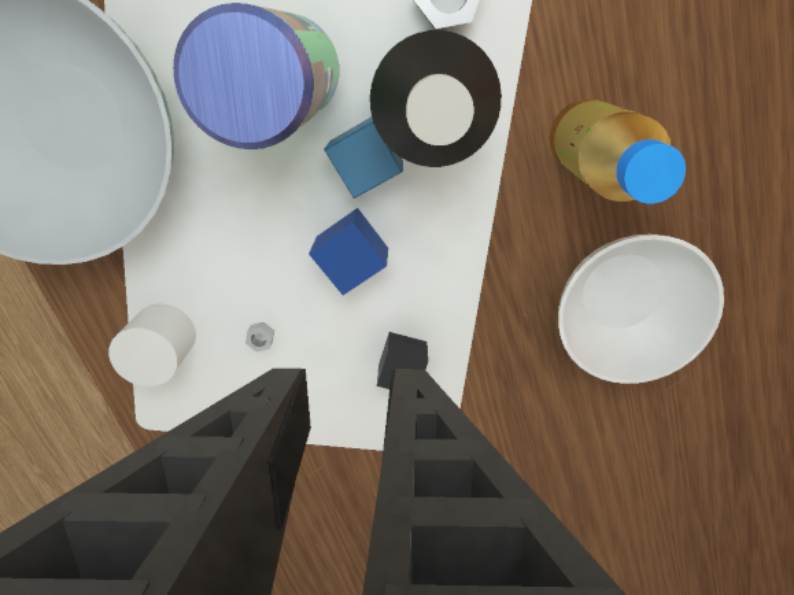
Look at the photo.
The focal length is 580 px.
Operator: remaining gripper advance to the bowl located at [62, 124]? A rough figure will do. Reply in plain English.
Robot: Moving straight along its axis, the tool tip reaches the level of the bowl located at [62, 124] after 325 mm.
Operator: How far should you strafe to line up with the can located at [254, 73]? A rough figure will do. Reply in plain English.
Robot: The lateral shift required before the jaws line up with the can located at [254, 73] is 69 mm to the left.
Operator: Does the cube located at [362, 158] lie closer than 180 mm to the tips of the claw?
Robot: no
